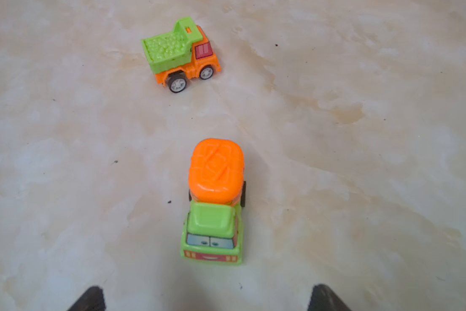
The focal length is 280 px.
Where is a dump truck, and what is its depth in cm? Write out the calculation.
Pixel: (181, 56)
Opposite edges: (151, 70), (209, 41)
Span in pixels = √((209 − 151)² + (70 − 41)²) = 65 px
Real span ≈ 4.2 cm
Distance from the camera = focal length × real span ÷ span in pixels = 280 × 4.2 ÷ 65 = 18.1 cm
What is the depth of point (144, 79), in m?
0.213
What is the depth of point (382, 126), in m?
0.173
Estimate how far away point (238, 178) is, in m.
0.126
